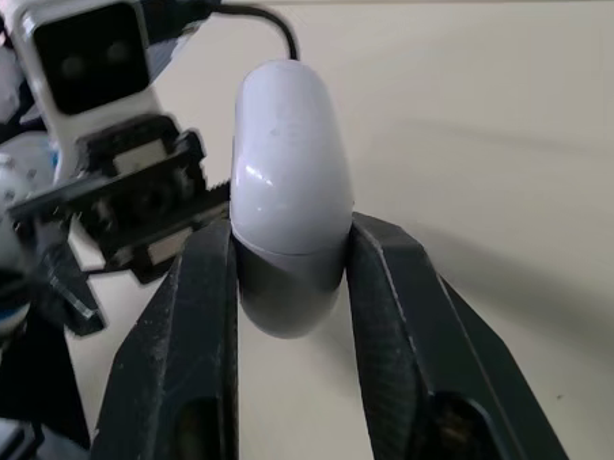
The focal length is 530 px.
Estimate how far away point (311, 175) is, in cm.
8.4
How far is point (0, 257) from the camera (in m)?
0.30
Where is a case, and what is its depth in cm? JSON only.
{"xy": [285, 181], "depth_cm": 8.3}
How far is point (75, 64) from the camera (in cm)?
18.9
